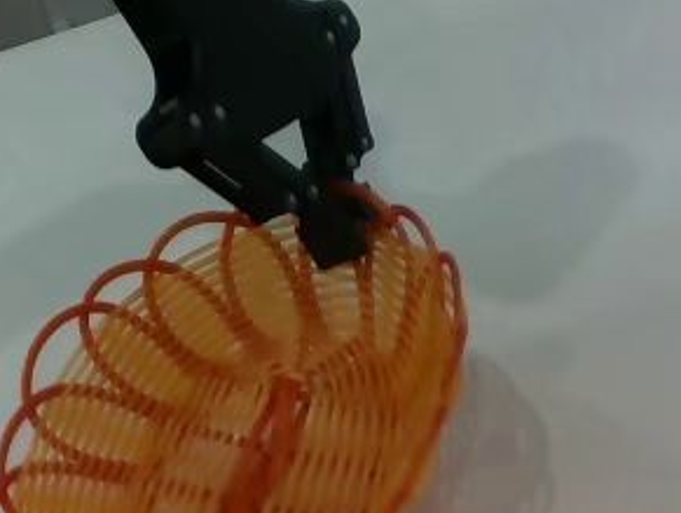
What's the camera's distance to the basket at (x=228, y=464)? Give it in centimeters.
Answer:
It's about 42.7 cm away.
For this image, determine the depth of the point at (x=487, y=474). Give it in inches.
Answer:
Looks like 17.9 in.
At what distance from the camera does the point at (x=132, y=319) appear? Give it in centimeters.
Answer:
Looks like 45.3 cm.
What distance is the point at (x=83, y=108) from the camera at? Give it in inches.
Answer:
I'd say 27.3 in.
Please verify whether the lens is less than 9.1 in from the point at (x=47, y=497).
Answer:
No.
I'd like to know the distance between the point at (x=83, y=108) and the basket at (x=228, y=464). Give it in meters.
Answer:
Estimated: 0.314 m.
